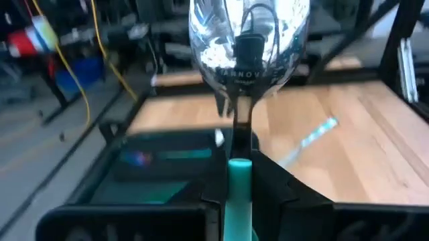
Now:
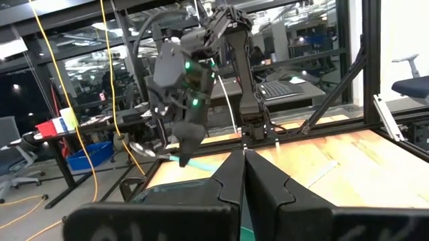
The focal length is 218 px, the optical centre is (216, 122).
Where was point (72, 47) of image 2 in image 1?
out of view
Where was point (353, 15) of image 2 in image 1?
out of view
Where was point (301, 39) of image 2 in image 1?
out of view
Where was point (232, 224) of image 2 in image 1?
on the gripper
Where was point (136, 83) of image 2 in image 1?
out of view
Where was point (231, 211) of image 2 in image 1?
on the gripper
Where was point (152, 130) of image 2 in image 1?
[143, 49]
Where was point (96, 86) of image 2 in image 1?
out of view
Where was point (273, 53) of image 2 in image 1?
out of view
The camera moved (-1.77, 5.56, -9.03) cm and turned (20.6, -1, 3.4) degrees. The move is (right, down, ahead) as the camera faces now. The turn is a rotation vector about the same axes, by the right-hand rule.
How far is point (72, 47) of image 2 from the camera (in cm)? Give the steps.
Same point in image 1: out of view, so can't triangulate
Estimated depth ≈ 354.2 cm
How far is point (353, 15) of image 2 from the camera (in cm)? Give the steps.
Same point in image 1: out of view, so can't triangulate
Estimated depth ≈ 314.5 cm
